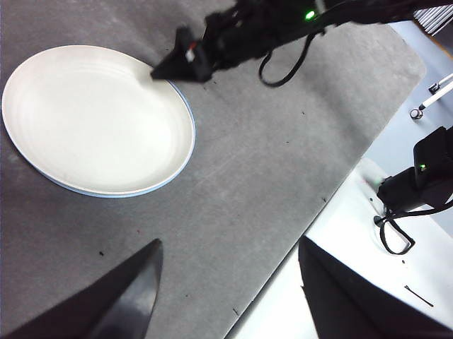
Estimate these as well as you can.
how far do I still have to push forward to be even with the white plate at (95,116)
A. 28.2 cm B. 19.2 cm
A
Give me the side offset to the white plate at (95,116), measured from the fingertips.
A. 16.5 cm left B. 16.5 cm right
A
